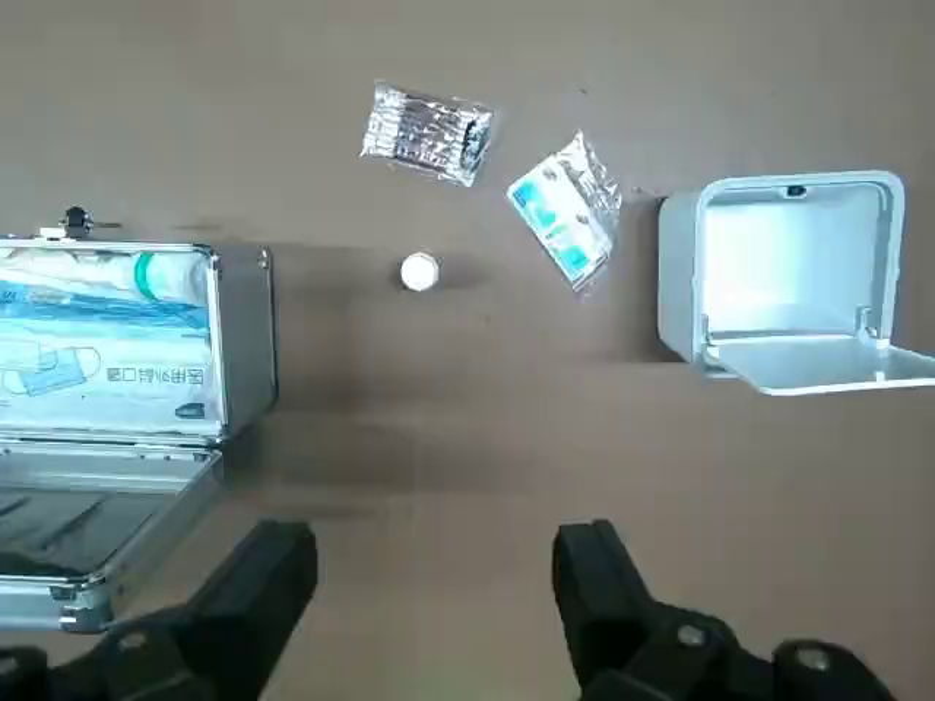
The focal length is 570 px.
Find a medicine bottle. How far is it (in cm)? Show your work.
Position in the image: (418, 272)
Opposite edges: (420, 251), (420, 291)
Size in the image = 291 - 251 = 40 px
Actual size: about 3.3 cm
Distance = focal length * actual size / size in the image = 570 * 3.3 / 40 = 47.0 cm
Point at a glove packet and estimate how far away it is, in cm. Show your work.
Position in the image: (569, 213)
Opposite edges: (542, 162), (610, 255)
Size in the image = sqrt((610 - 542)^2 + (255 - 162)^2) = 115 px
Actual size: about 10.6 cm
Distance = focal length * actual size / size in the image = 570 * 10.6 / 115 = 52.5 cm
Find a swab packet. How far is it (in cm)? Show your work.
Position in the image: (428, 132)
Opposite edges: (368, 119), (489, 149)
Size in the image = sqrt((489 - 368)^2 + (149 - 119)^2) = 125 px
Actual size: about 11.2 cm
Distance = focal length * actual size / size in the image = 570 * 11.2 / 125 = 51.1 cm
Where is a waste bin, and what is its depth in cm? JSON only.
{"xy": [684, 278], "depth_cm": 44.4}
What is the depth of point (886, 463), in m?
0.563
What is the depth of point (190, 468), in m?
0.458
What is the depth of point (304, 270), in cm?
53.9
